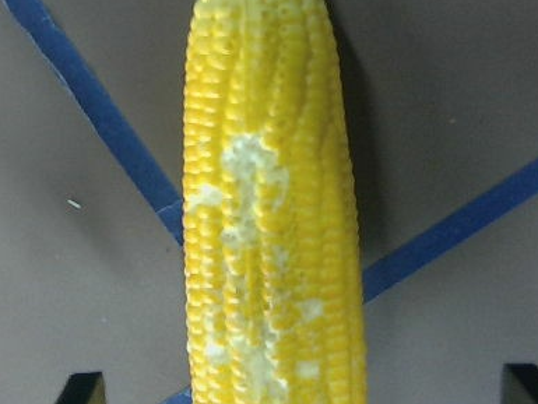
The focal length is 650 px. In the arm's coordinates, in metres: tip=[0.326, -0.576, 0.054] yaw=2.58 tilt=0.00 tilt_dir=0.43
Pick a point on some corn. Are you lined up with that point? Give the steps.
Corn: at (274, 294)
Spot straight below the gripper: (296, 370)
Offset right in the picture ≈ -0.005 m
Offset up in the picture ≈ 0.021 m
Picture right, in the arm's axes = (cos(yaw), sin(yaw)) = (cos(2.58), sin(2.58)) = (-0.846, 0.533)
Picture up, in the arm's axes = (-sin(yaw), cos(yaw)) = (-0.533, -0.846)
Move = offset right × picture right + offset up × picture up = -0.005 × (-0.846, 0.533) + 0.021 × (-0.533, -0.846) = (-0.007, -0.020) m
New position = tip + move = (0.326, -0.576) + (-0.007, -0.020) = (0.319, -0.596) m
Length of the move = √((-0.007)² + (-0.020)²) = 0.021 m
Lined up (within 0.02 m)? 0.021 ≥ 0.02, so no
